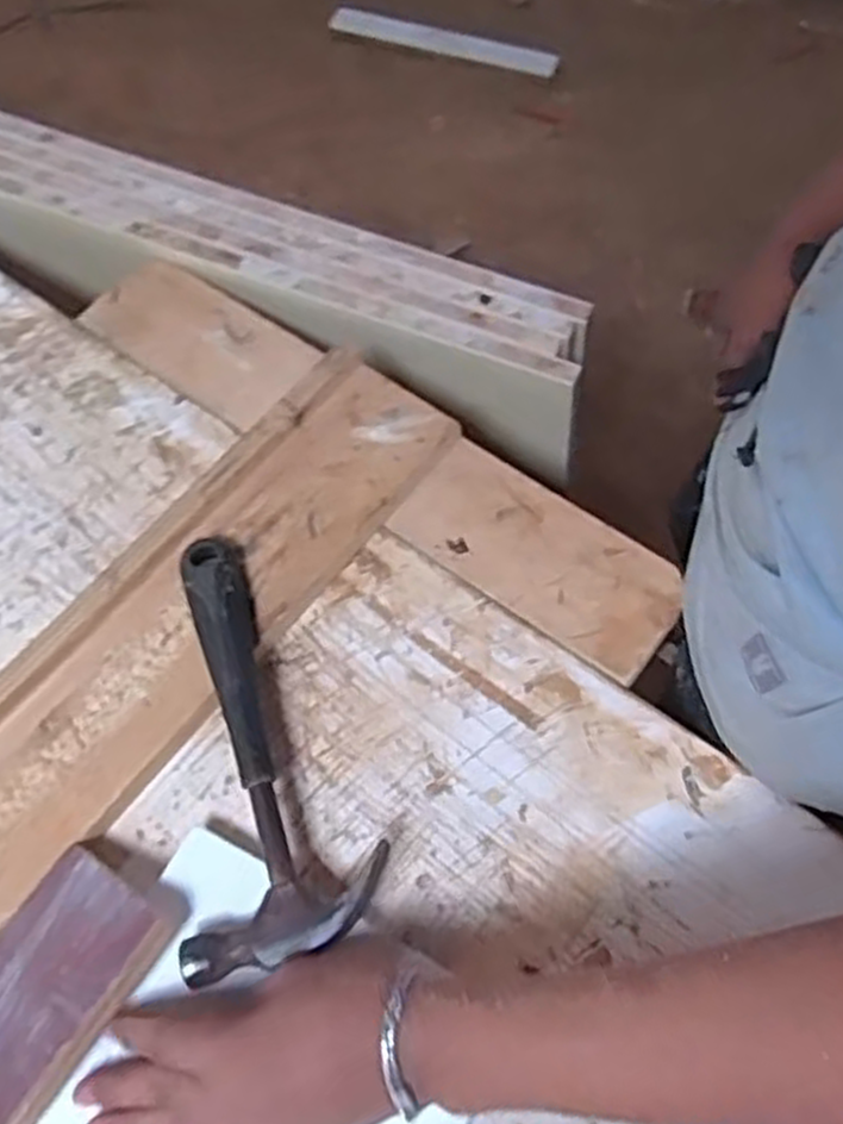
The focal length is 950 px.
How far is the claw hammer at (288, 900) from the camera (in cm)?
54.6
